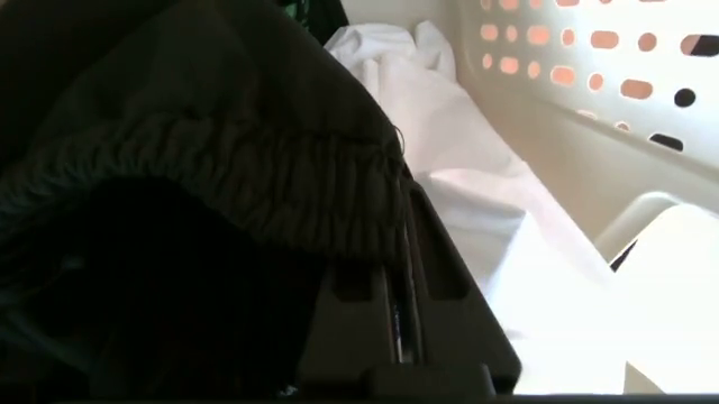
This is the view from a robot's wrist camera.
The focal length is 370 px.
Depth to the spot at [549, 159], please. (in cm) Answer: I'd estimate 32.8 cm.
how far away is the spot at [530, 83] from the camera in this shot
(in cm) Answer: Estimated at 35.6 cm.
How far from the camera would you say the spot at [525, 137] is in cm? Answer: Looks like 35.1 cm.
What depth would a depth sensor at the camera report for the spot at [525, 94] in cm? Answer: Roughly 36.4 cm.
So how far away from us is the spot at [553, 117] in this picture in cm? Answer: The camera is 33.9 cm from the spot at [553, 117].
Depth to the spot at [317, 27], please. (in cm) Answer: 37.1 cm, roughly.
